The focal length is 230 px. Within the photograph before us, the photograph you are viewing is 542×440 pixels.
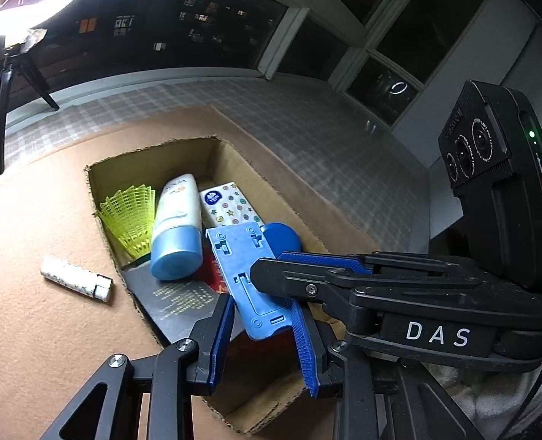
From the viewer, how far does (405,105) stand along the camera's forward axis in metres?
1.154

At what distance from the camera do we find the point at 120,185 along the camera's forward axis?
0.677 ft

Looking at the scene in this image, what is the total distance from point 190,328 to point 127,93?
1.678ft

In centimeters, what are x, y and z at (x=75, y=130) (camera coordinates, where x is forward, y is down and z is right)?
(27.0, -16.3, -32.8)

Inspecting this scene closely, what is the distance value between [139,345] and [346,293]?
0.183 m

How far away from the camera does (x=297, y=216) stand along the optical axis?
0.797ft

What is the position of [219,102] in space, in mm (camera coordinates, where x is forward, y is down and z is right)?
(501, -285, -119)

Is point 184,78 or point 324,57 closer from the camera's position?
point 184,78

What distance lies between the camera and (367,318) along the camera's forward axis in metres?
0.065

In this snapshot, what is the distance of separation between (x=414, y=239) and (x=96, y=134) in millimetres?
706

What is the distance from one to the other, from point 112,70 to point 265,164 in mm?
445

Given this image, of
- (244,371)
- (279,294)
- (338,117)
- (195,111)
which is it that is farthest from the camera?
(338,117)

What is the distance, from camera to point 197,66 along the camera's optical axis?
1.866ft

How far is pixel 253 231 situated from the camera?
15.0 cm

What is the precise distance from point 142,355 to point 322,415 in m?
0.193

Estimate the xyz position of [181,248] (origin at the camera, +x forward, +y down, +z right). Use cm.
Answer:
(15.9, 2.0, -6.5)

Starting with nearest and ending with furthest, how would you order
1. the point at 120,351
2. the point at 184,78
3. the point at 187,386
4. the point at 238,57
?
the point at 187,386, the point at 120,351, the point at 184,78, the point at 238,57

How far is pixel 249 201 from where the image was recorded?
0.895ft

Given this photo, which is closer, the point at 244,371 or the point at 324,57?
the point at 244,371

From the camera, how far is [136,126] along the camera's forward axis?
332 millimetres

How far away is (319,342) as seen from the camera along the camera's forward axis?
7.7cm

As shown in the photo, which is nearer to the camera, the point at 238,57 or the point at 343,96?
the point at 238,57

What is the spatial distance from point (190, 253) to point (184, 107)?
395mm
